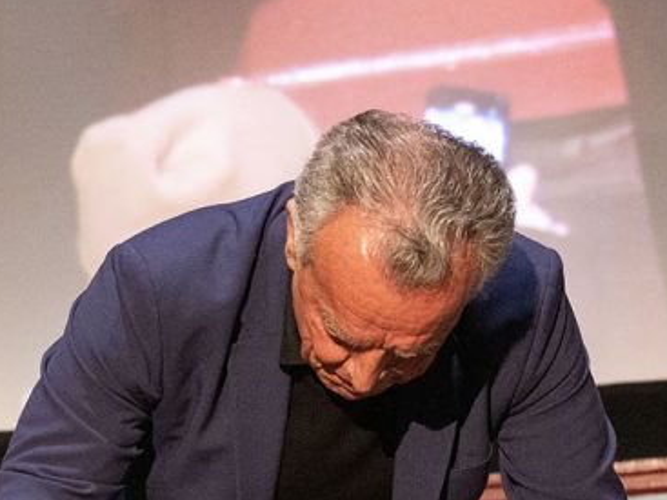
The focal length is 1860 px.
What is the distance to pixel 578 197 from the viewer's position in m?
4.56

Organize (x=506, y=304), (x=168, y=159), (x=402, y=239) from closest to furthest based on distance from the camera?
(x=402, y=239)
(x=506, y=304)
(x=168, y=159)

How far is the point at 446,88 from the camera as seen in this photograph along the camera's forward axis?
4587mm

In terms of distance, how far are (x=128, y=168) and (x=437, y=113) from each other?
0.76 m

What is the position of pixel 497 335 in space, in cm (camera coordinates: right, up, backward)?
(18, -9, -208)

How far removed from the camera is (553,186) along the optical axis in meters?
4.56

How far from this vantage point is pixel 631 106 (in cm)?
459

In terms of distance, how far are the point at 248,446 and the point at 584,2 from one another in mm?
2838

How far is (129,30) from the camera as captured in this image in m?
4.62

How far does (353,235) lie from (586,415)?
0.48 meters

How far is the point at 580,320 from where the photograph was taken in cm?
453

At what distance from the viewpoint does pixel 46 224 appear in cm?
458

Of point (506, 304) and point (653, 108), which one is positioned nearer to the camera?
point (506, 304)

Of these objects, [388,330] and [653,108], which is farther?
[653,108]

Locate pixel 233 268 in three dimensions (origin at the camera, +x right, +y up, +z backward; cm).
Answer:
(-11, -2, -200)

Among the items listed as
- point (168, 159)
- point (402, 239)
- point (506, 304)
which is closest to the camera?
point (402, 239)

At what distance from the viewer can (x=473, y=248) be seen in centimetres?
180

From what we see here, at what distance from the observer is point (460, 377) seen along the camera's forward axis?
2.08 m

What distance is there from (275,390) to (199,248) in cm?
18

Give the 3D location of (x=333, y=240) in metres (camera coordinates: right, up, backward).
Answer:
(0.00, 0.01, -1.80)

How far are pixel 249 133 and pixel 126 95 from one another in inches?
12.9

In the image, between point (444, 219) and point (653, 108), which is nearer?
point (444, 219)

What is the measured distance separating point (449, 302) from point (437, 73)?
2836 millimetres
